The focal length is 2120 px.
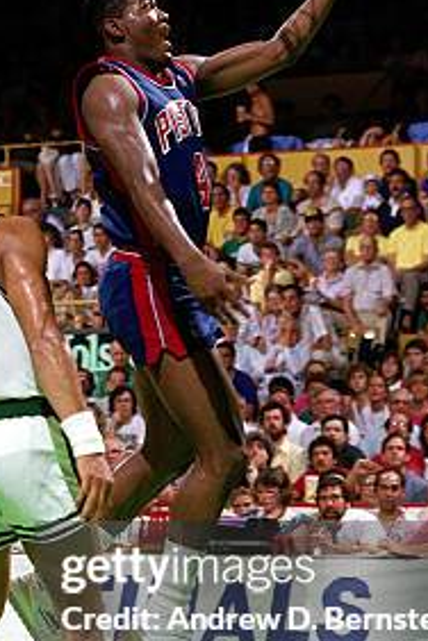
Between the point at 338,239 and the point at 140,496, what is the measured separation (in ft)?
31.8

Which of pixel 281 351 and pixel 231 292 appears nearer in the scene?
pixel 231 292

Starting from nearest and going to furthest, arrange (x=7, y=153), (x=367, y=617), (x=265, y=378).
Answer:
(x=367, y=617)
(x=265, y=378)
(x=7, y=153)

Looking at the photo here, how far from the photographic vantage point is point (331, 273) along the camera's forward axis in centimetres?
1664

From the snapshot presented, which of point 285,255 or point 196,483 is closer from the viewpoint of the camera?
point 196,483

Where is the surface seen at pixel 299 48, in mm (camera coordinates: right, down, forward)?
(298, -952, 7466)

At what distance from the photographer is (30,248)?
251 inches

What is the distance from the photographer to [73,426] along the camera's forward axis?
6.10 meters

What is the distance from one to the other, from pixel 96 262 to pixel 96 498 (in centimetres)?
1263

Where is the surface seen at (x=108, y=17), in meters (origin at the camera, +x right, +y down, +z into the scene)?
(-0.37, -1.05, 7.34)

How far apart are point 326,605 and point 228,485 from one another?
19.8ft

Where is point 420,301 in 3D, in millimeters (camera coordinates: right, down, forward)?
(1611, -151, 16695)

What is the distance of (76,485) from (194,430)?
804 millimetres

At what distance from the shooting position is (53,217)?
1956 centimetres

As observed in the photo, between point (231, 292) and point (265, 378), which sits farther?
point (265, 378)

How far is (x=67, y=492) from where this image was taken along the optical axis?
6379 mm

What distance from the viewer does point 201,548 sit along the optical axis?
7514 mm

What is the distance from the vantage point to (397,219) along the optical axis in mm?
17014

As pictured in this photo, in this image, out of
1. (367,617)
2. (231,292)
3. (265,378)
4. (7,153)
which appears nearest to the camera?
(231,292)

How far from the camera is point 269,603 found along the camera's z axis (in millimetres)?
13327

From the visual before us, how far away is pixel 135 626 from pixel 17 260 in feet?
5.49

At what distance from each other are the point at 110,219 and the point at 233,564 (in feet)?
20.3

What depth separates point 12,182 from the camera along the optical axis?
2033 cm
